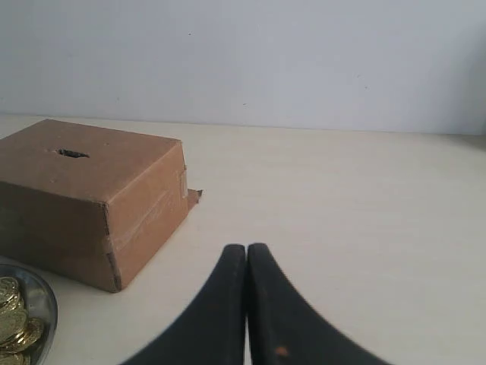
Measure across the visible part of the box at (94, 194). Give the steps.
True size ≈ 17.6 cm
Edge pixels: (82, 281), (105, 128)
Size in pixels = √((105 − 82)² + (281 − 128)²) = 155 px
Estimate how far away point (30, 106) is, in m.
0.81
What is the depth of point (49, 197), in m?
0.34
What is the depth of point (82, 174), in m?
0.36
